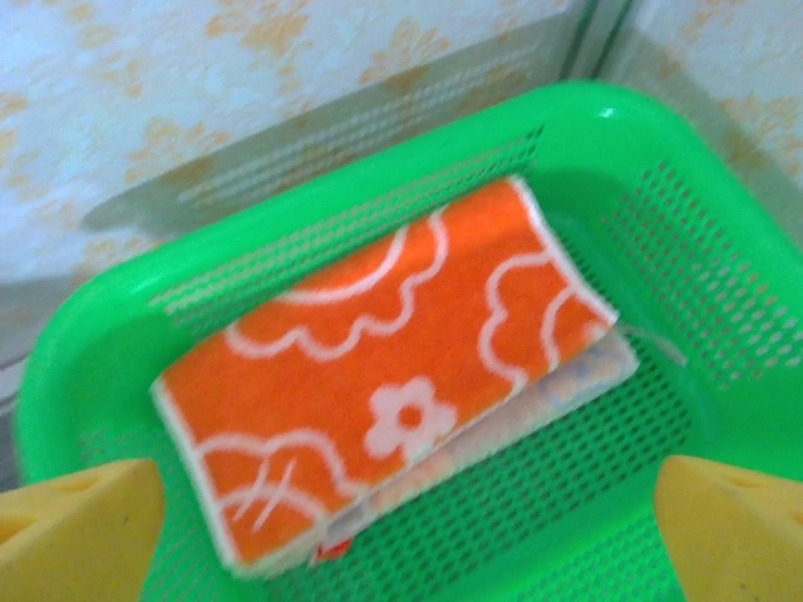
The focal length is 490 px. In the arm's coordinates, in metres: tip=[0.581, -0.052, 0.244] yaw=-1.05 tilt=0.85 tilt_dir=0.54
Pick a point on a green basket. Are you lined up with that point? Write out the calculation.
Green basket: at (547, 521)
Where the gripper would land if it went straight down: (415, 493)
Offset right in the picture ≈ 0.077 m
Offset up in the picture ≈ -0.016 m
Picture right, in the arm's axes = (cos(yaw), sin(yaw)) = (cos(-1.05), sin(-1.05)) = (0.498, -0.867)
Picture up, in the arm's axes = (-sin(yaw), cos(yaw)) = (0.867, 0.498)
Move = offset right × picture right + offset up × picture up = 0.077 × (0.498, -0.867) + (-0.016) × (0.867, 0.498) = (0.024, -0.075) m
Goal = tip + move = (0.581, -0.052) + (0.024, -0.075) = (0.605, -0.127) m
Distance to move = √(0.024² + (-0.075)²) = 0.079 m
Lined up (within 0.02 m)? 0.079 ≥ 0.02, so no
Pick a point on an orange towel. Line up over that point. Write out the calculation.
Orange towel: at (330, 389)
Where the gripper would land if it went straight down: (415, 493)
Offset right in the picture ≈ -0.047 m
Offset up in the picture ≈ 0.056 m
Picture right, in the arm's axes = (cos(yaw), sin(yaw)) = (cos(-1.05), sin(-1.05)) = (0.498, -0.867)
Picture up, in the arm's axes = (-sin(yaw), cos(yaw)) = (0.867, 0.498)
Move = offset right × picture right + offset up × picture up = -0.047 × (0.498, -0.867) + 0.056 × (0.867, 0.498) = (0.025, 0.069) m
Goal = tip + move = (0.581, -0.052) + (0.025, 0.069) = (0.606, 0.017) m
Distance to move = √(0.025² + 0.069²) = 0.073 m
Lined up to begin with (within 0.02 m)? 0.073 ≥ 0.02, so no
